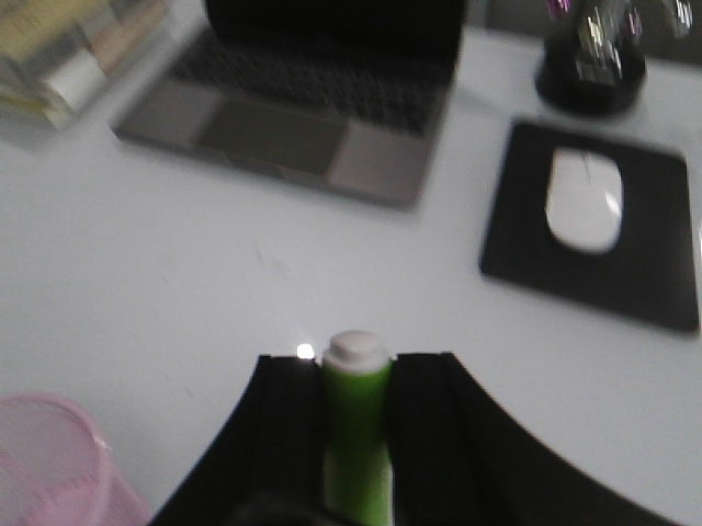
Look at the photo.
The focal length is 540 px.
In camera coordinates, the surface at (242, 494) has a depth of 0.075 meters.
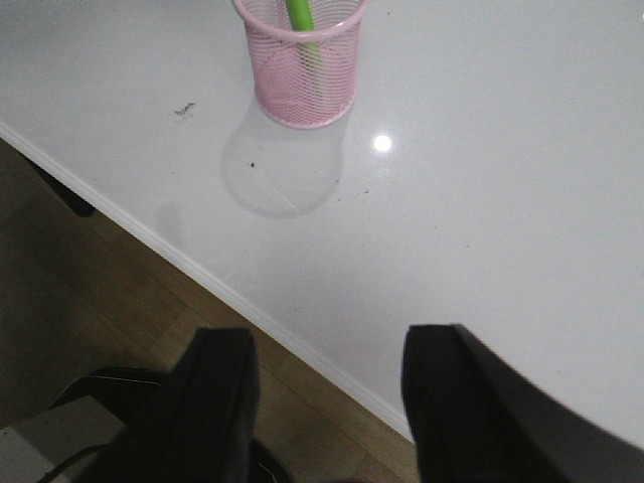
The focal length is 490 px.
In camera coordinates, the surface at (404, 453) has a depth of 1.011 meters.
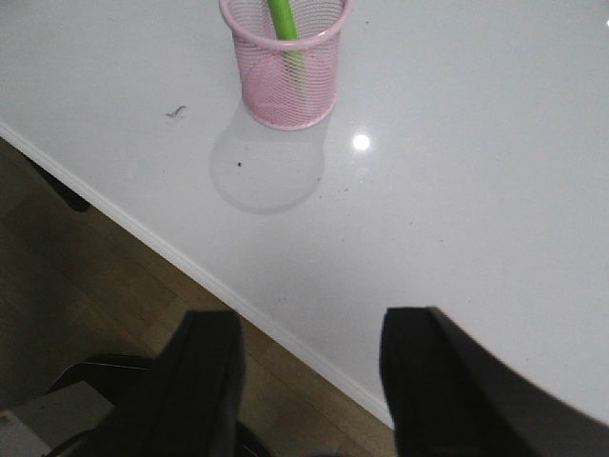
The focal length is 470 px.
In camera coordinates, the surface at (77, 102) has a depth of 0.403 meters.
